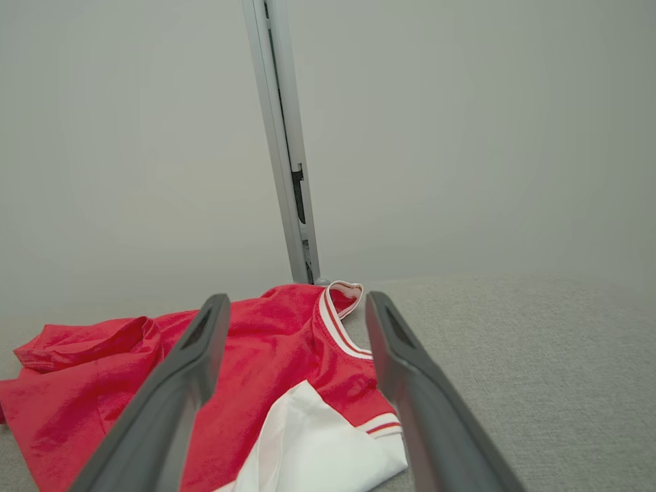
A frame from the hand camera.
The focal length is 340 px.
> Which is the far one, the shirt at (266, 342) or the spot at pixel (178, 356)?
the shirt at (266, 342)
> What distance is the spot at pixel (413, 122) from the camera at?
about 664mm
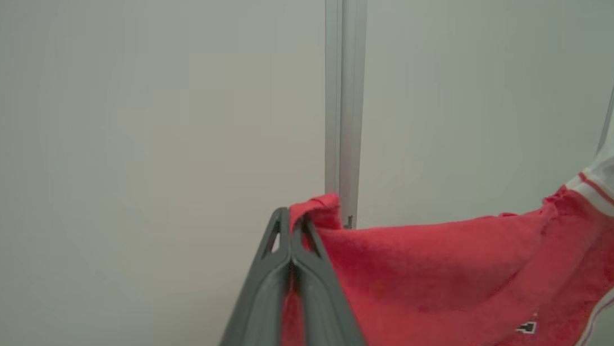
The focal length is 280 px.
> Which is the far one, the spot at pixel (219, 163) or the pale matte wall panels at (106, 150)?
the spot at pixel (219, 163)
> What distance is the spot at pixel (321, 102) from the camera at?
about 375mm
